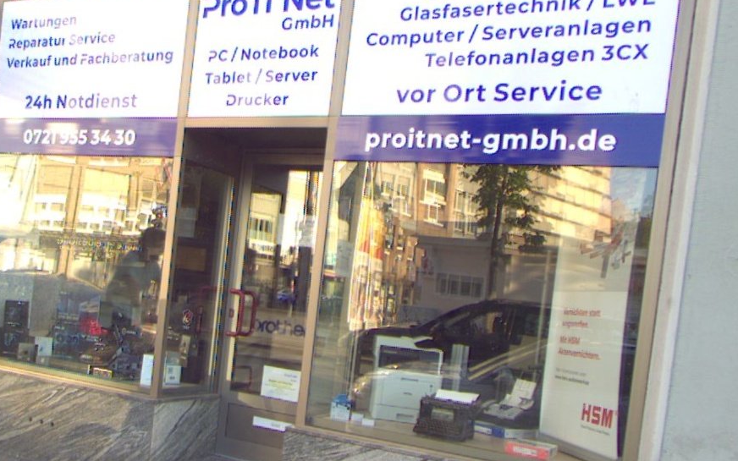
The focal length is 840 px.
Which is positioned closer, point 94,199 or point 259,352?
point 94,199

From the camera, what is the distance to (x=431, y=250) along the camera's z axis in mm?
17458

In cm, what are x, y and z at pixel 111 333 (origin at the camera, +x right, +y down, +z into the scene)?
(-231, 87, 722)

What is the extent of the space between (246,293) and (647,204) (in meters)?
2.74

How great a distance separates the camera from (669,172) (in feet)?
14.5

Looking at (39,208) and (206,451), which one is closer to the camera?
(206,451)

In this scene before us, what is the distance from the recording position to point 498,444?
16.9 ft

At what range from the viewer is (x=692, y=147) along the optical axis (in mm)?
4395

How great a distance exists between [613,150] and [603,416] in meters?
1.33

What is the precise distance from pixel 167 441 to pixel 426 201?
8.48 meters

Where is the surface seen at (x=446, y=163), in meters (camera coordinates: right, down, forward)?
(0.40, -0.34, 4.77)

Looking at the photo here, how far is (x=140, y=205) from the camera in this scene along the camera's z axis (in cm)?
790

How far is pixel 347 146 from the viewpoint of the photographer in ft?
16.3

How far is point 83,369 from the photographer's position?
587 centimetres

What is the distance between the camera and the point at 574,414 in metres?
4.90

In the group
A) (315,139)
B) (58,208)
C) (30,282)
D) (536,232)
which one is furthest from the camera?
(536,232)

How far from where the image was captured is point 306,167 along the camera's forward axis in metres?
5.94

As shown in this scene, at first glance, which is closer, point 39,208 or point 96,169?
point 39,208

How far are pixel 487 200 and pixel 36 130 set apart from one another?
25.4 feet

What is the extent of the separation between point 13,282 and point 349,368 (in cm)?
285

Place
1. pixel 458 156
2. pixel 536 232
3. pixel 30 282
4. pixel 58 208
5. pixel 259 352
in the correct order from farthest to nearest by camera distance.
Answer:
pixel 536 232 → pixel 259 352 → pixel 58 208 → pixel 30 282 → pixel 458 156

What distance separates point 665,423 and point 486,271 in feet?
45.6

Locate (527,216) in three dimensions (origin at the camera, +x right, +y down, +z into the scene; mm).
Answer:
(2312, -168, 13314)
